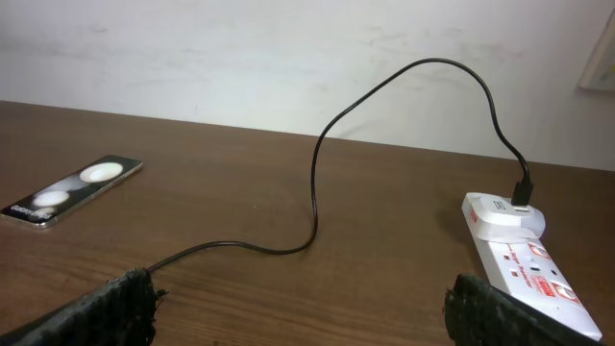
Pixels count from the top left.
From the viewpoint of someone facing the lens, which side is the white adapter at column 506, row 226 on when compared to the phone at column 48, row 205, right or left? left
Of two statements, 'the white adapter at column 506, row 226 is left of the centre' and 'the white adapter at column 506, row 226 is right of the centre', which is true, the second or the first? the second
